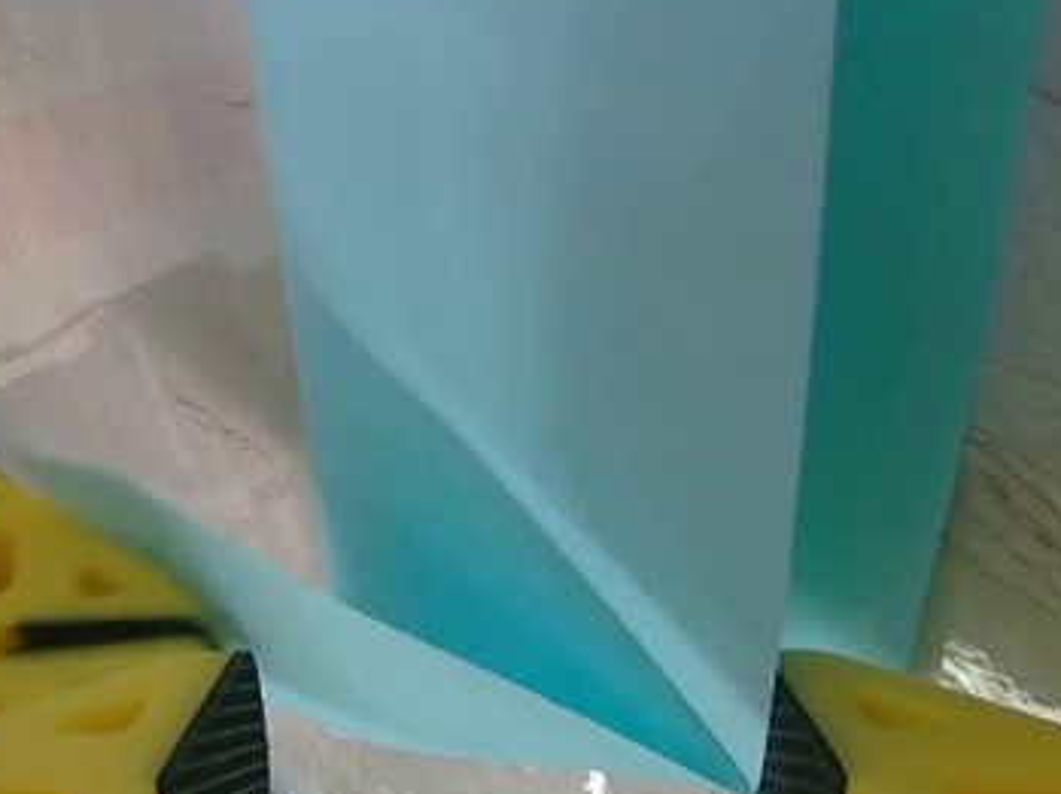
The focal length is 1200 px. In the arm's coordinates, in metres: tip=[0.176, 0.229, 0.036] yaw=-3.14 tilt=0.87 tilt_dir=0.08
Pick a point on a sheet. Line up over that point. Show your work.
Sheet: at (554, 74)
Spot straight below the gripper: (741, 538)
Offset right in the image: about -0.025 m
Offset up in the image: about 0.038 m
Image right, in the arm's axes = (cos(yaw), sin(yaw)) = (cos(-3.14), sin(-3.14)) = (-1.000, -0.002)
Image up, in the arm's axes = (-sin(yaw), cos(yaw)) = (0.002, -1.000)
Move = offset right * image right + offset up * image up = -0.025 * (-1.000, -0.002) + 0.038 * (0.002, -1.000) = (0.025, -0.038) m
Goal = tip + move = (0.176, 0.229) + (0.025, -0.038) = (0.201, 0.191) m
Distance to move = sqrt(0.025^2 + (-0.038)^2) = 0.045 m
Lined up before moving (within 0.02 m)? 0.045 >= 0.02, so no
